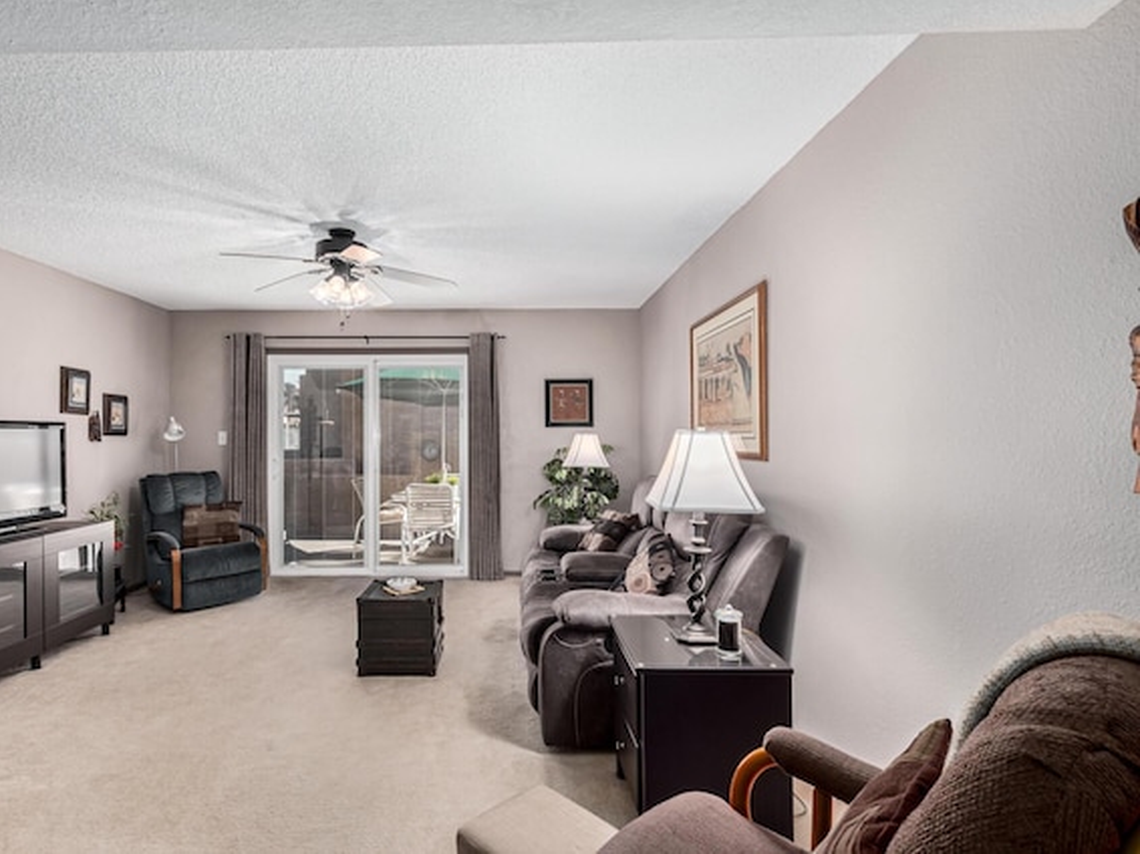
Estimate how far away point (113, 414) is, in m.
5.492
